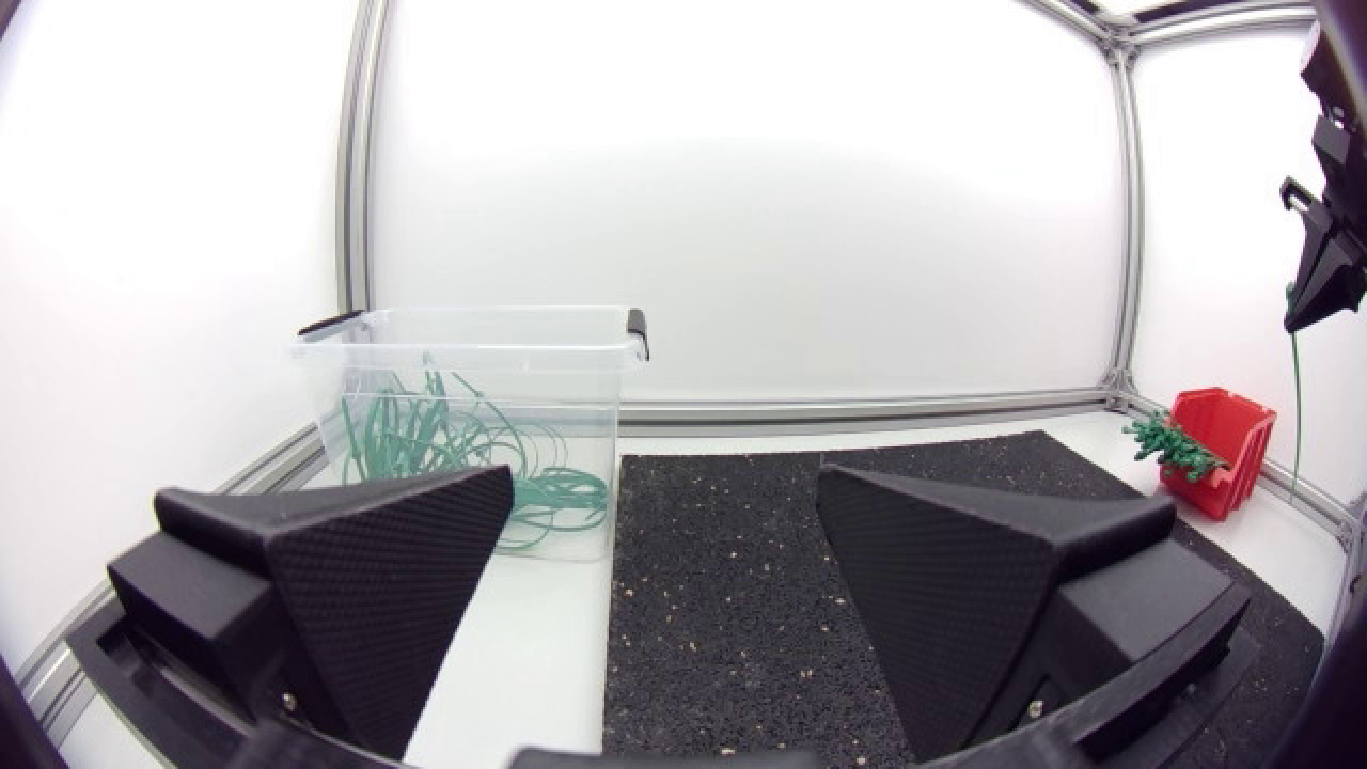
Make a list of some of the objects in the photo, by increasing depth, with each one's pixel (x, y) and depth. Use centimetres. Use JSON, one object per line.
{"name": "black rubber mat", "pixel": [733, 624], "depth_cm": 26.9}
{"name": "clear plastic bin", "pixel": [396, 394], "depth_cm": 30.6}

